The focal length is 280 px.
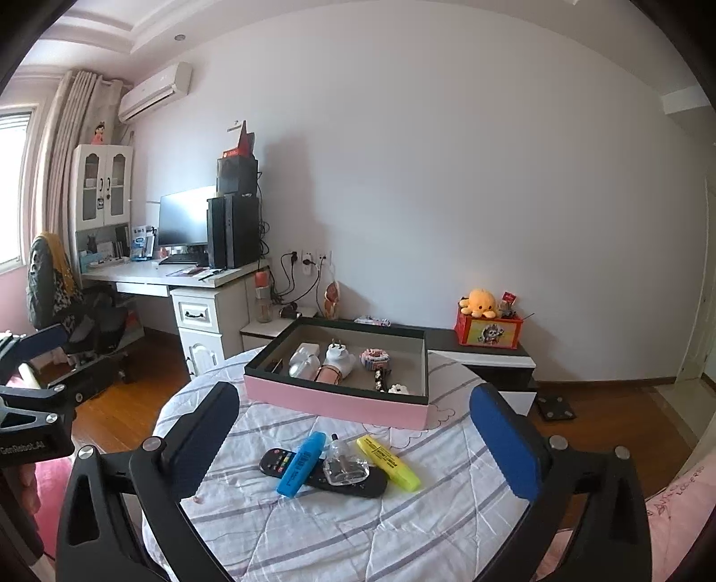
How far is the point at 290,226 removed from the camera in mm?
1490

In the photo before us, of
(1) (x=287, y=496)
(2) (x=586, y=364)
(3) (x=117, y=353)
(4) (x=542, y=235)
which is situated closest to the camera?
(1) (x=287, y=496)

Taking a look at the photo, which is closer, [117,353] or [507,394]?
[507,394]

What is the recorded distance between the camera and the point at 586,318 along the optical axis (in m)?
1.291

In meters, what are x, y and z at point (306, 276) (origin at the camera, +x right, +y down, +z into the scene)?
(-0.257, -0.174, 1.543)

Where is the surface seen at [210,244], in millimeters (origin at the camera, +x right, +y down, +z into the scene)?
(-713, -314, 1232)

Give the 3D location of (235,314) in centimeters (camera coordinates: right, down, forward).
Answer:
(-56.5, 3.5, 125.1)

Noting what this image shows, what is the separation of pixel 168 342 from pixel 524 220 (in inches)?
106.16

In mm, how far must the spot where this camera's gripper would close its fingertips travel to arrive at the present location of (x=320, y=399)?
269

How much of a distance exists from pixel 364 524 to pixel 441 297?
1.351 metres

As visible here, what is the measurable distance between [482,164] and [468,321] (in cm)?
83.0

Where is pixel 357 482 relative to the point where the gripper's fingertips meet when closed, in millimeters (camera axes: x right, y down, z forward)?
(4, 156, 130)

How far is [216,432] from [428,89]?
1.676m

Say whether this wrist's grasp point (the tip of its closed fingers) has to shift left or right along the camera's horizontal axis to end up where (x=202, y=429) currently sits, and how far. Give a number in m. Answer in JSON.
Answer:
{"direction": "left", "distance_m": 0.050}

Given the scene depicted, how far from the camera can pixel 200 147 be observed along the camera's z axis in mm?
1443

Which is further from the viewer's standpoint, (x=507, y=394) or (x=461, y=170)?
(x=461, y=170)

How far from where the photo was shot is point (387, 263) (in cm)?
145.2

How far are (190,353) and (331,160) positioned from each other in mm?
1259

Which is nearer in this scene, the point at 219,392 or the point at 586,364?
the point at 219,392

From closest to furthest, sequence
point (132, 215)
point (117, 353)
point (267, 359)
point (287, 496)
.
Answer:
1. point (287, 496)
2. point (267, 359)
3. point (117, 353)
4. point (132, 215)

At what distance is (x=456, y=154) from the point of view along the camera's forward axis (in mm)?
1215

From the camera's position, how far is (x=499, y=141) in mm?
1138

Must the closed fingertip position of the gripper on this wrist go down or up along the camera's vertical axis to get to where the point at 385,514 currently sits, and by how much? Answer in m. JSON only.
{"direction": "down", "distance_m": 0.179}

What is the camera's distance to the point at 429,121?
1.185m

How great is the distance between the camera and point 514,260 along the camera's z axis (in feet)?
4.300

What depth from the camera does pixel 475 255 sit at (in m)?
1.350

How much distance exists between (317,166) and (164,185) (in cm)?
123.7
